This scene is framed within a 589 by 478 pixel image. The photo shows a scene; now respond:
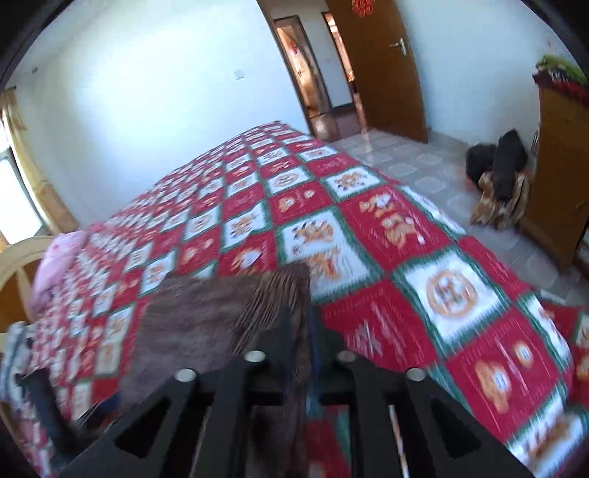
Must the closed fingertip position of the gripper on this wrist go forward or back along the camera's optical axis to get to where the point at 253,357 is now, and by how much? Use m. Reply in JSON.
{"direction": "back", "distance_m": 0.053}

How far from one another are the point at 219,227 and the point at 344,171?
0.793ft

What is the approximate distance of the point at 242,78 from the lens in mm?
1537

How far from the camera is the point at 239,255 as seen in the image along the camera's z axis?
0.302m

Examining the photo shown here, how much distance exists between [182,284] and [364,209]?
24.8 centimetres

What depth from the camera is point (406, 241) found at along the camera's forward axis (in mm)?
217

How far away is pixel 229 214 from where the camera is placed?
40.4 centimetres

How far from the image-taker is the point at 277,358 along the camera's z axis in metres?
0.081

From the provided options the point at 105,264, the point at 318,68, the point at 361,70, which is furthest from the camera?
the point at 318,68

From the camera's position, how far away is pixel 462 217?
0.903 m

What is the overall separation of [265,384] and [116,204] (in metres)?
2.583

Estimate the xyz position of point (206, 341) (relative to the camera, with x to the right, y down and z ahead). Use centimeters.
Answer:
(-8.1, 7.8, 18.0)

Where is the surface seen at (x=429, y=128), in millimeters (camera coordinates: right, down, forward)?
(1155, -1092, 1512)

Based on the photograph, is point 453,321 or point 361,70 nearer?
point 453,321

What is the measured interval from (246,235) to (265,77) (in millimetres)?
2023

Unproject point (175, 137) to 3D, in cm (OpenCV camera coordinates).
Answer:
(-112.2, -106.0, 165.8)

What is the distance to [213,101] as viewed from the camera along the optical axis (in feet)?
5.215

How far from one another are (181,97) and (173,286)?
2071 mm

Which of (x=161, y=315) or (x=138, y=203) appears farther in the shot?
(x=138, y=203)

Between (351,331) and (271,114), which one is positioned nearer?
(351,331)

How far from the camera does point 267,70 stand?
1542mm

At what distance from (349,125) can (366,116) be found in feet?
1.937

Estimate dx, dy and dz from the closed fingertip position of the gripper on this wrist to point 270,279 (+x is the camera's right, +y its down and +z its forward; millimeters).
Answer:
(-26, -12, 82)

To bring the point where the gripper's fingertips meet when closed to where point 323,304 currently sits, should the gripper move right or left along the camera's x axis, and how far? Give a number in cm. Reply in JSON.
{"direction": "right", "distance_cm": 2.3}

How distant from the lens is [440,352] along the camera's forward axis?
0.439ft

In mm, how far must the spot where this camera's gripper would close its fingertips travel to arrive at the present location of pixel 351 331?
70

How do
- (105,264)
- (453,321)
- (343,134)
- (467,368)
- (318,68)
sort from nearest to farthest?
(467,368) < (453,321) < (105,264) < (343,134) < (318,68)
